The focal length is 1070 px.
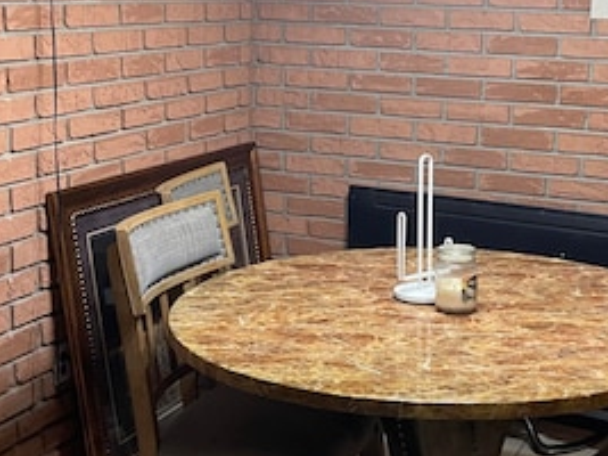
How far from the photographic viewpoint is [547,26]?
10.4ft

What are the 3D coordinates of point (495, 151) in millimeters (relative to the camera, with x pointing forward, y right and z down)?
(3333, 605, -241)

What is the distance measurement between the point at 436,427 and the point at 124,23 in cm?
147

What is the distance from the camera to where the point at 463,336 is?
2.10 metres

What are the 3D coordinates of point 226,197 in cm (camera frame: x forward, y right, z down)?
(286, -20, -8)

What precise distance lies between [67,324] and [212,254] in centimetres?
43

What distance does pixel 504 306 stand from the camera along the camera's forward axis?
229 centimetres

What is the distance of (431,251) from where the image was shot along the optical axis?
8.31 feet

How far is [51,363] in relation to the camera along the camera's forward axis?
288cm

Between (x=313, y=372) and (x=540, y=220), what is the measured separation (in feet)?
5.09

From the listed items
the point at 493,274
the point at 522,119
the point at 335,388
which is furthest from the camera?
the point at 522,119

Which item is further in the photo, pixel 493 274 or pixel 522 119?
pixel 522 119

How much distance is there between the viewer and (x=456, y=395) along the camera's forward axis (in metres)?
1.79

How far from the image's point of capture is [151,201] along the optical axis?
3092 mm

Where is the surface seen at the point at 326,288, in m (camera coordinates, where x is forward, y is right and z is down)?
(2.43, 0.05, 0.13)

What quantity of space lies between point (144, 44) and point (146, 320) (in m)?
1.03

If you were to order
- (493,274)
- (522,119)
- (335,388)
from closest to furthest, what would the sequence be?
1. (335,388)
2. (493,274)
3. (522,119)

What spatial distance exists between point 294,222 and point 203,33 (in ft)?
2.41

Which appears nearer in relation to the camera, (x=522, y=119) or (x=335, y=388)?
(x=335, y=388)

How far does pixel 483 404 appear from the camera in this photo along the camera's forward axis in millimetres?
1770

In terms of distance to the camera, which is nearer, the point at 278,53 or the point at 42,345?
the point at 42,345

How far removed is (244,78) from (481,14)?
0.85m

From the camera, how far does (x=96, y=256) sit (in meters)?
2.89
